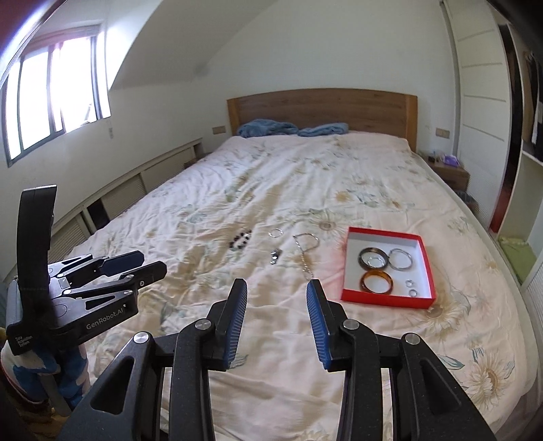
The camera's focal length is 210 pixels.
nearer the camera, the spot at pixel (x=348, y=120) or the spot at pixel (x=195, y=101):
The spot at pixel (x=348, y=120).
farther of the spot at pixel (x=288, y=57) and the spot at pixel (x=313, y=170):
The spot at pixel (x=288, y=57).
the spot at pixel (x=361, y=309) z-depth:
14.0 in.
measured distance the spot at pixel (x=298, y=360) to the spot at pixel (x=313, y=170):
34.8 in.
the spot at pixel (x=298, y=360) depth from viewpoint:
11.6 in.
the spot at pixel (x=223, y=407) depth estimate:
9.2 in.
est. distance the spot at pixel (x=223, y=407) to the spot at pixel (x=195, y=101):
102.5 in.
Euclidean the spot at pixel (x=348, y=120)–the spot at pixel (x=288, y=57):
33.4 in.
